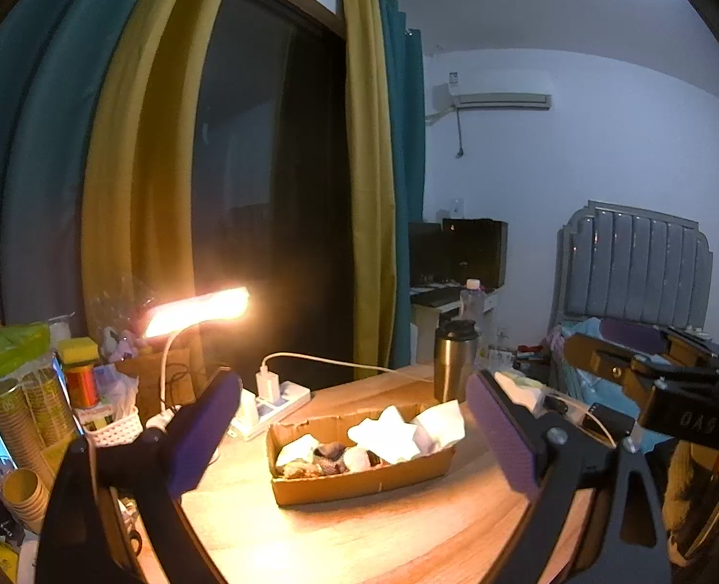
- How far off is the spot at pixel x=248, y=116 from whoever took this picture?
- About 886 mm.
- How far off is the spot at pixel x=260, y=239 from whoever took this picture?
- About 950 mm.
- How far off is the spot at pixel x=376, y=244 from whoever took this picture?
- About 1099 mm.
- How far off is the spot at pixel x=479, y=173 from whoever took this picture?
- About 1993 mm.
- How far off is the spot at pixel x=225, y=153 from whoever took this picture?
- About 819 mm.
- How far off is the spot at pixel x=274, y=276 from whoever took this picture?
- About 983 mm.
